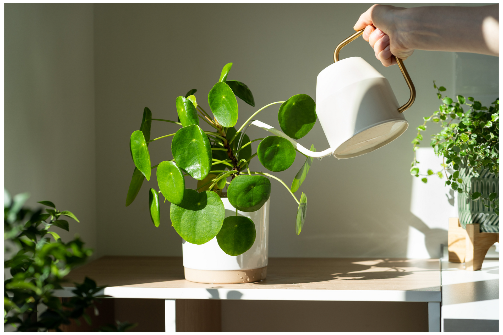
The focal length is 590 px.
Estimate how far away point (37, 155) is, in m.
1.04
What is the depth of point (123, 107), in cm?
127.4
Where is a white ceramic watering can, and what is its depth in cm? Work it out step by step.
Pixel: (355, 108)
Edge pixels: (301, 151), (404, 67)
Apparent span = √((404 - 301)² + (151 - 67)²) = 133 px
Actual span ≈ 17.7 cm
Depth = focal length × actual span / apparent span = 590 × 17.7 / 133 = 78.5 cm
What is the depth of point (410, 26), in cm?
79.0
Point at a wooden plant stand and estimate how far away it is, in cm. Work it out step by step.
Pixel: (469, 244)
Edge pixels: (448, 227), (484, 256)
Apparent span = √((484 - 448)² + (256 - 227)²) = 46 px
Actual span ≈ 8.2 cm
Depth = focal length × actual span / apparent span = 590 × 8.2 / 46 = 105.2 cm
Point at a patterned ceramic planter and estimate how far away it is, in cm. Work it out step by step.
Pixel: (477, 205)
Edge pixels: (474, 171), (481, 231)
Apparent span = √((481 - 474)² + (231 - 171)²) = 60 px
Actual span ≈ 10.7 cm
Depth = focal length × actual span / apparent span = 590 × 10.7 / 60 = 105.2 cm
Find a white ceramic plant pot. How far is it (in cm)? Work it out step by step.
Pixel: (226, 264)
Edge pixels: (185, 278), (267, 233)
Apparent span = √((267 - 185)² + (278 - 233)²) = 94 px
Actual span ≈ 15.0 cm
Depth = focal length × actual span / apparent span = 590 × 15.0 / 94 = 94.1 cm
